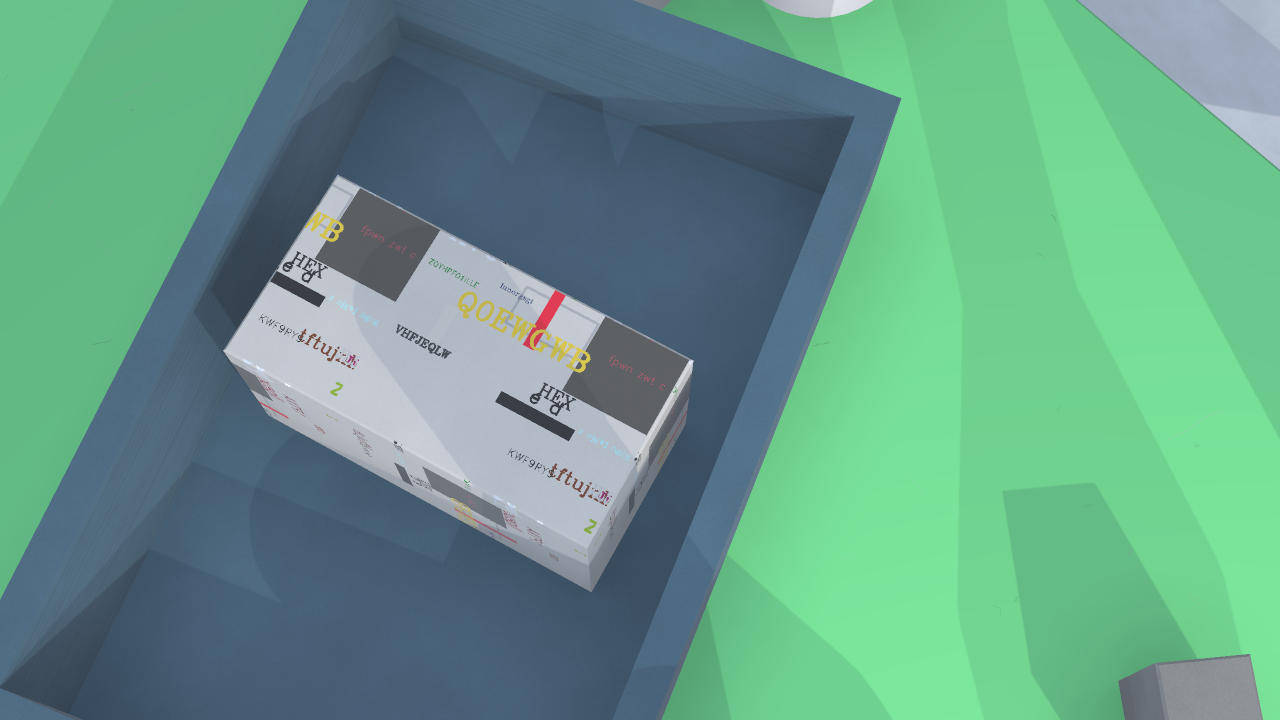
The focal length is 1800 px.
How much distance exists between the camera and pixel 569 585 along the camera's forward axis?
24.68 inches

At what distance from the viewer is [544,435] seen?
562 millimetres

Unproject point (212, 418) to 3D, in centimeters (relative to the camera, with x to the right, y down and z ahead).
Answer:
(-15.3, 2.1, 64.2)

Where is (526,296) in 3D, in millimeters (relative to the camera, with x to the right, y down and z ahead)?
(-36, -20, 576)

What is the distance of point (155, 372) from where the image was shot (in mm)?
574

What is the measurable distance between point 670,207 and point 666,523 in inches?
4.72

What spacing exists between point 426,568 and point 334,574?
3.2 centimetres

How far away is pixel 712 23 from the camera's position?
696 millimetres

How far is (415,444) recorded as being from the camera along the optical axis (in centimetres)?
56.1

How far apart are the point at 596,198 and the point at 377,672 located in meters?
0.191

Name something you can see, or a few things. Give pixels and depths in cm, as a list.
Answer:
- box (463, 380): 56.8 cm

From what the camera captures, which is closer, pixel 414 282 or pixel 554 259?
pixel 414 282

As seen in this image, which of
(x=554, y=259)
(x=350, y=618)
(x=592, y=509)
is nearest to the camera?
(x=592, y=509)

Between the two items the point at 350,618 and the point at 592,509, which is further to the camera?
the point at 350,618

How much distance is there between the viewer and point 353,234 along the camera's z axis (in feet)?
1.909

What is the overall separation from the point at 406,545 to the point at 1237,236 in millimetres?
327

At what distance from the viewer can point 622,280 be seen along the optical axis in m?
0.661

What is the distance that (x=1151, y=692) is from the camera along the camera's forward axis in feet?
1.916
